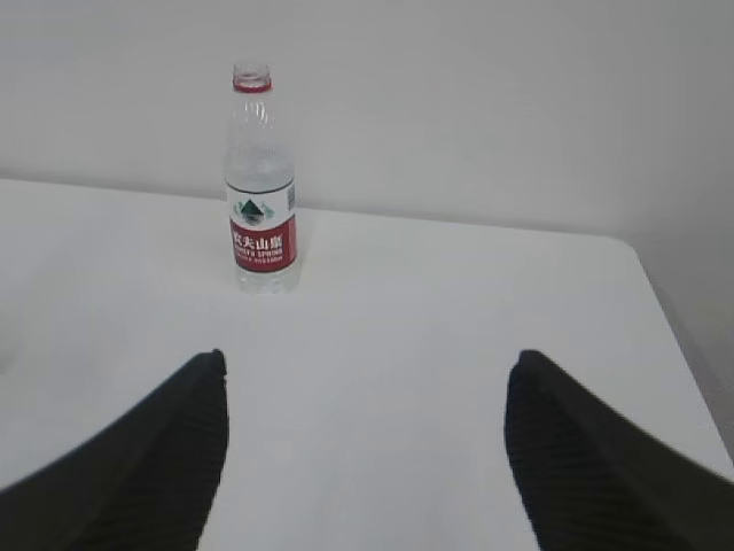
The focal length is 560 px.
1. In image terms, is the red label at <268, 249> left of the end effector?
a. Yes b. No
a
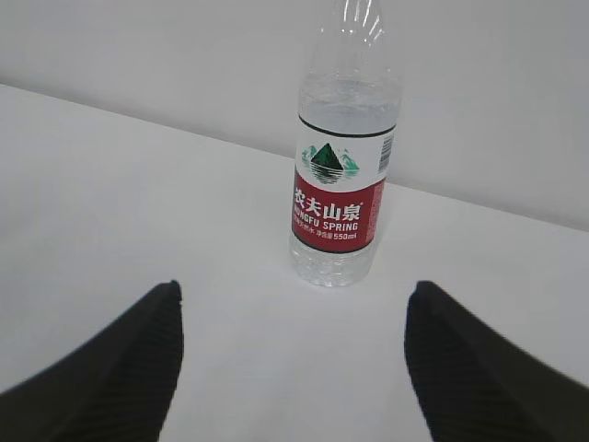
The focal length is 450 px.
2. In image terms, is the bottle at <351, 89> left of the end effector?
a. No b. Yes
a
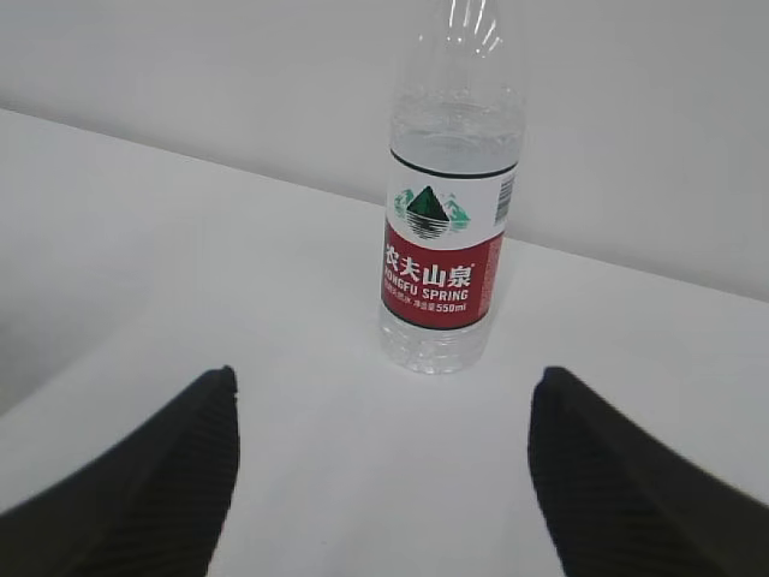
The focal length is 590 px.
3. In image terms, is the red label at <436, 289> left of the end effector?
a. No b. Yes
a
